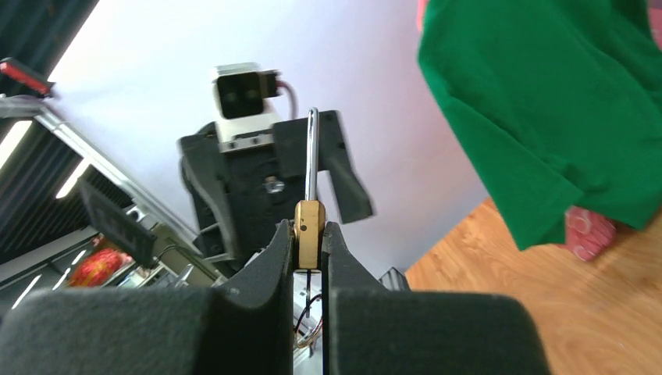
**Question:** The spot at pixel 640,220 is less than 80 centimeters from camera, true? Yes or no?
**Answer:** Yes

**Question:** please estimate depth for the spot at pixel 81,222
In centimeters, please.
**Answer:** Approximately 456.3 centimeters.

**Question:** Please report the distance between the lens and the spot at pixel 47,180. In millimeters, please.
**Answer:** About 3461 millimeters from the camera.

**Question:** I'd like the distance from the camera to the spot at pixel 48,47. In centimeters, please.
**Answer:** Looks like 200.6 centimeters.

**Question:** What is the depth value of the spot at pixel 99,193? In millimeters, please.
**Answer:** The depth is 705 millimeters.

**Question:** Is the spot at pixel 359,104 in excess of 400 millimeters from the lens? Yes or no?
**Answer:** Yes

